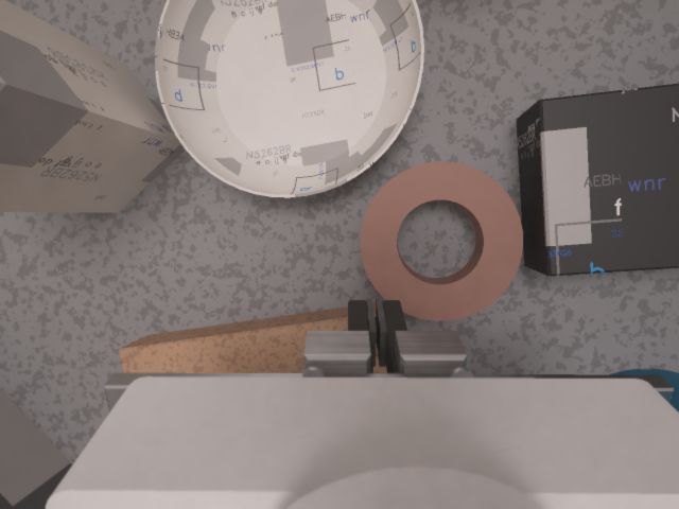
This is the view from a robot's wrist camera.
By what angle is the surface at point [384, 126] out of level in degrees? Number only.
53
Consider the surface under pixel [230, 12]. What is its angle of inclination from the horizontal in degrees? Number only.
47
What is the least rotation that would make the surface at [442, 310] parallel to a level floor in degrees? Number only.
0
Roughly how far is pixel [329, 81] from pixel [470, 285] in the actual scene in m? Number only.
0.100
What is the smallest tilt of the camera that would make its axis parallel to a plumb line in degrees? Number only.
9
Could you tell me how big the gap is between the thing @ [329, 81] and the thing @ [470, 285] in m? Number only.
0.009
